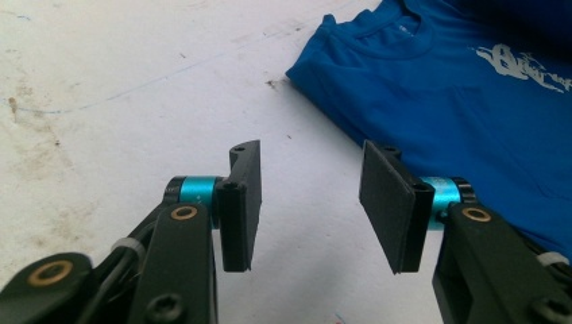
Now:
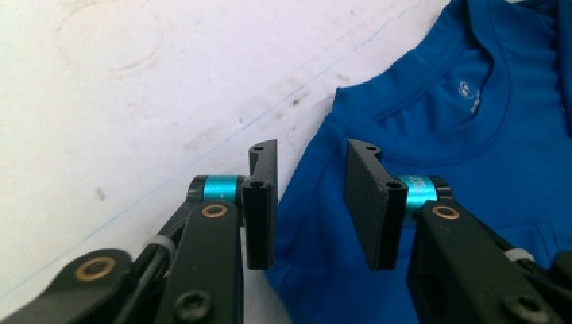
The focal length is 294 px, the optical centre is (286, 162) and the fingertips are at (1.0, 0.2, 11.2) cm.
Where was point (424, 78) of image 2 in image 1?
[377, 23]
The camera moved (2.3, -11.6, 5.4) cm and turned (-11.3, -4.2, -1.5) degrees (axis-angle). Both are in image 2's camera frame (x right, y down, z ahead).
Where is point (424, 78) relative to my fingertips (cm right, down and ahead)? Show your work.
In image 1: (377, 23)
Lens distortion: small
Corrected for the turn = (377, 23) rotated by (11.3, 4.2, 1.5) degrees = (420, -59)
Shift in y = -59 - 78 = -137 px
Pixels from centre = -59 - 162 = -221 px
Depth = (focal length * move down - pixels from centre * move ahead) / shift = (294 * (-11.6) - (-221) * 5.4) / (-137) = (-3410.4 - (-1193.4)) / (-137) = -2217 / (-137) = 16.2 cm
Right of the camera = (x - centre x) * depth / focal length = (424 - 286) * 16.2 / 294 = 7.6 cm
Down from the camera = (y - centre y) * depth / focal length = (78 - 162) * 16.2 / 294 = -4.6 cm
From the fingertips = (right, down, depth) - fingertips = (7.6, -4.6, 16.2) - (1.0, 0.2, 11.2) = (6.6, -4.8, 5.0) cm
Is that point where the fingertips would close? no
